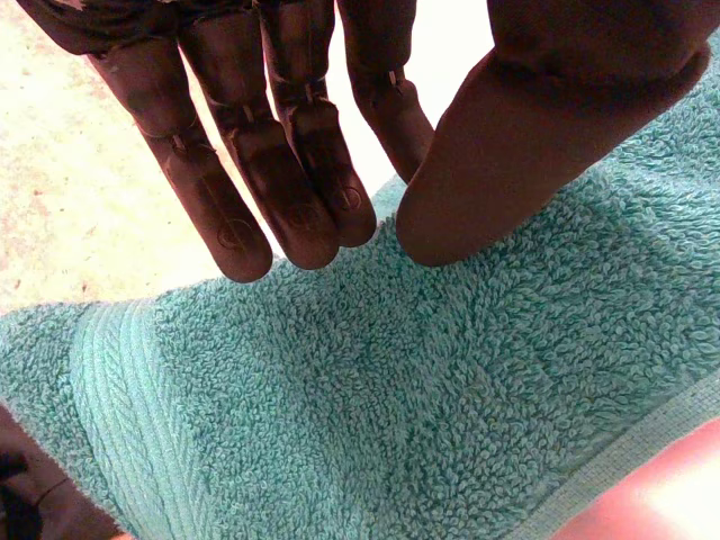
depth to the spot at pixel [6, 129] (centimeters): 49.2
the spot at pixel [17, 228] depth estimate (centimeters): 50.5
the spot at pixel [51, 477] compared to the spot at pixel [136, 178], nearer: spot at pixel [51, 477]
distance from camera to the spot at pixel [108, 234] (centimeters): 55.4
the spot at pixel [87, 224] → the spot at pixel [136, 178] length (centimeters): 8.3
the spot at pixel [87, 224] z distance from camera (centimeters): 54.1
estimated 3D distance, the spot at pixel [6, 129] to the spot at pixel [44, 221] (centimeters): 10.5
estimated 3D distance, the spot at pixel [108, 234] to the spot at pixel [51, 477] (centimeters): 43.0
